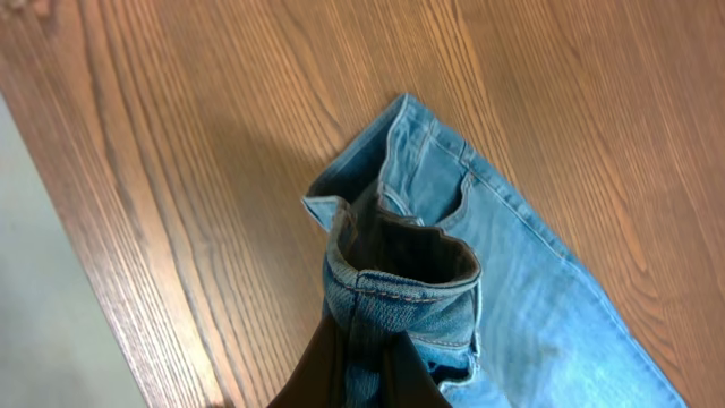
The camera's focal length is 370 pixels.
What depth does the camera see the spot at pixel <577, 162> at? ~415 mm
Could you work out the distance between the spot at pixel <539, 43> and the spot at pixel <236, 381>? ~476 mm
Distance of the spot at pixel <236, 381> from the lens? ~355 mm
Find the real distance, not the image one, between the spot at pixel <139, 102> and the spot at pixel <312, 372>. ~358 mm
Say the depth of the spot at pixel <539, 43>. ~405 mm
